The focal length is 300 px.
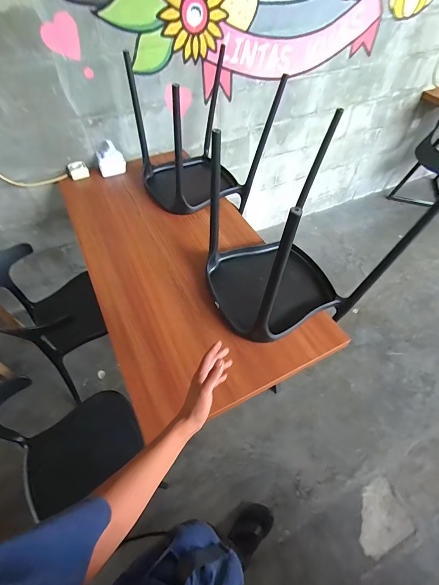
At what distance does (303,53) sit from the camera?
4.721 ft

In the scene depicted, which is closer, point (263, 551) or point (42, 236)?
point (263, 551)

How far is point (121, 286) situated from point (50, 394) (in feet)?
2.616

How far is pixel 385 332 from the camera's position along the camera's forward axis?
5.534 ft

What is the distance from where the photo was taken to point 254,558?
1125 millimetres

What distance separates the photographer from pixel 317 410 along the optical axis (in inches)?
57.72

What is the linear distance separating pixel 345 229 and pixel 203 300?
1.783m

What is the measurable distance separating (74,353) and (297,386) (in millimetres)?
1185

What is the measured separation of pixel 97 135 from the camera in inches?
50.67

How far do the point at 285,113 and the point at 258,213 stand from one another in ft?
2.031

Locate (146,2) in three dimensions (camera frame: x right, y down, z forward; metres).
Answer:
(-0.253, -1.013, 1.040)

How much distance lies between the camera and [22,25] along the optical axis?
3.100 feet

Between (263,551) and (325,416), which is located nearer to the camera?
(263,551)

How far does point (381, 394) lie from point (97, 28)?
1928mm

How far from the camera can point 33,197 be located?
143.1cm

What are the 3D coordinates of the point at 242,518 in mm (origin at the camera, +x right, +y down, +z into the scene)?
(92, 900, 1189)

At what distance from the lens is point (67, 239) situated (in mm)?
1671

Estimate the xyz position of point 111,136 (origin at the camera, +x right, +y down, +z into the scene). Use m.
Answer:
(-0.471, -0.679, 1.298)

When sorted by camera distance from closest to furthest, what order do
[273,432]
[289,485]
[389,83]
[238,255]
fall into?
[238,255] → [289,485] → [273,432] → [389,83]

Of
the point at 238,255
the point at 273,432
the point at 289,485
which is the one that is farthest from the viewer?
the point at 273,432

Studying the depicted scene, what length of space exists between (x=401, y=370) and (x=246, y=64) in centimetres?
171.4

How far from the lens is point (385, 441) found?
1.379 m

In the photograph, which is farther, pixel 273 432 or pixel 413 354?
pixel 413 354
